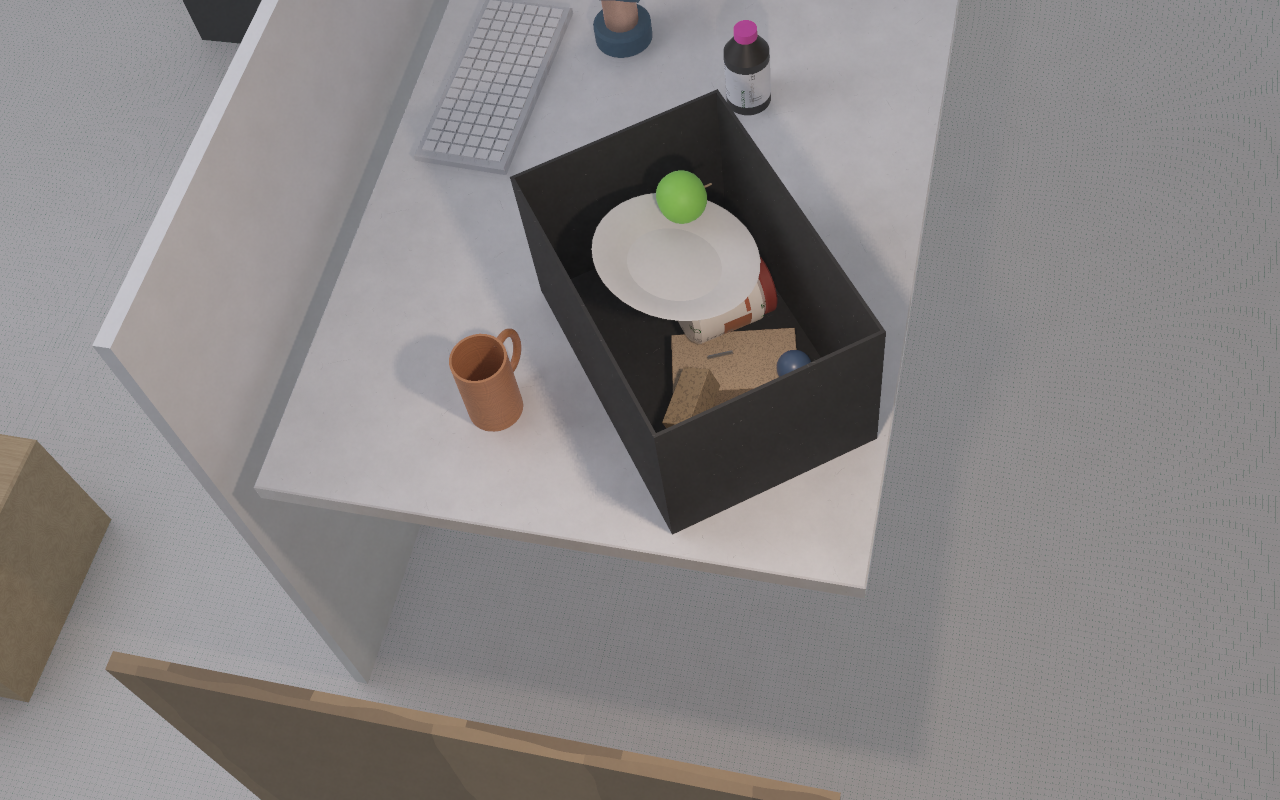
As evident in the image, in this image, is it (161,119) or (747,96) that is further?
(161,119)

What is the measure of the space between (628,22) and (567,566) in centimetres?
87.8

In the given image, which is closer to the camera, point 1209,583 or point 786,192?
point 786,192

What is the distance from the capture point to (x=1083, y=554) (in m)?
2.24

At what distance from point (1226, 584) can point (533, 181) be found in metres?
1.29

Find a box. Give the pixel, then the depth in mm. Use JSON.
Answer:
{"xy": [691, 395], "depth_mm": 1570}

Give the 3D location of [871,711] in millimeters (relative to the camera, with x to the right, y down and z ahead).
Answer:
(349, 469, 2143)

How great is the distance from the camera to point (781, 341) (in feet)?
5.38

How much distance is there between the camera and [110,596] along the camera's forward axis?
2.37 metres

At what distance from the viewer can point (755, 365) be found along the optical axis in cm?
162.8

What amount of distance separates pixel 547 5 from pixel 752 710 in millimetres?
1084

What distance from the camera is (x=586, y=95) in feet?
6.37

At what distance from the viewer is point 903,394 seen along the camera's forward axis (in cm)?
242.0

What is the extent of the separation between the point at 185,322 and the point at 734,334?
61.4cm

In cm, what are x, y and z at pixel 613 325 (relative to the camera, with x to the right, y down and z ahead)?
(-3.2, -9.1, 173.7)

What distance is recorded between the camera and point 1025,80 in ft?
9.02

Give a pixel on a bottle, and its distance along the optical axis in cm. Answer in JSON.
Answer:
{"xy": [747, 70], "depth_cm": 182.1}

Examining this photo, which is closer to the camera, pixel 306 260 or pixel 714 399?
pixel 714 399

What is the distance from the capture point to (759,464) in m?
1.54
